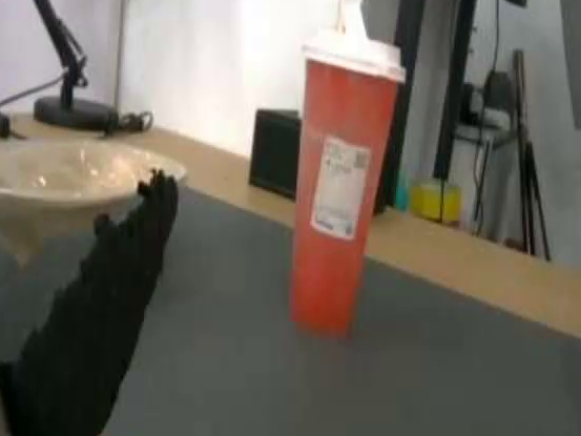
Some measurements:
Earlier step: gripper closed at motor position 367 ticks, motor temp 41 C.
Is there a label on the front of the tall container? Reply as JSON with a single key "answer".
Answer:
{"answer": "yes"}
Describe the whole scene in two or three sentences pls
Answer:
A tall red container with a white lid and a white label stands on a dark grey surface, with a cream-colored bowl to its left. A dark, jagged-edged gripper finger reaches in from the lower left. Behind them are a wooden tabletop, a black lamp base, a small black box and some equipment against a pale wall.
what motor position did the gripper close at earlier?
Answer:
367 ticks
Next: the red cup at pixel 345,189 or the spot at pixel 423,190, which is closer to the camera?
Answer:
the red cup at pixel 345,189
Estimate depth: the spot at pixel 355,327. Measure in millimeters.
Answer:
484 millimetres
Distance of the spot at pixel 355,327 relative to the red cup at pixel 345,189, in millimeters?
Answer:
124 millimetres
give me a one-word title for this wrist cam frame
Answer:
Workbench
